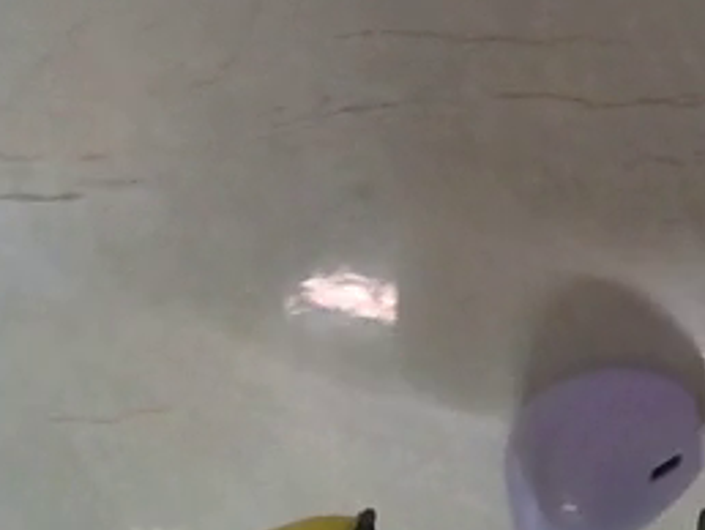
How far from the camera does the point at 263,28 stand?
94 mm

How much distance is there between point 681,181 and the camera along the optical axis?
87 mm

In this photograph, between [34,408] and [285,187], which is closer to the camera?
[285,187]

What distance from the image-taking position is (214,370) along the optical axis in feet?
0.378

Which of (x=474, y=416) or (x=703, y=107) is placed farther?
(x=474, y=416)

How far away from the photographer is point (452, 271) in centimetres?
9.9

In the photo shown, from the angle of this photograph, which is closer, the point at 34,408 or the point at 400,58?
the point at 400,58

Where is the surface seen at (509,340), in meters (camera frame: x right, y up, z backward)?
(0.015, -0.007, -0.101)

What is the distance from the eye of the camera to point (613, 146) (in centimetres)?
8.8

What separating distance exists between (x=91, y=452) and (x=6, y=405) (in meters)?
0.011

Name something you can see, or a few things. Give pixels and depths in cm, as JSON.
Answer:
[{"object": "lilac earbud", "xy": [599, 465], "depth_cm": 9.6}]

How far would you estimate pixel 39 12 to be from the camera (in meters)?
0.102

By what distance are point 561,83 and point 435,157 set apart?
0.014 m

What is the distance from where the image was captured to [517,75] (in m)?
0.088

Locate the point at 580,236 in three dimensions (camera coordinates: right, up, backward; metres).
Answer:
(0.020, 0.003, -0.093)

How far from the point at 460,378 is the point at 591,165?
2.6 cm

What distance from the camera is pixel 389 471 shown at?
0.113 m
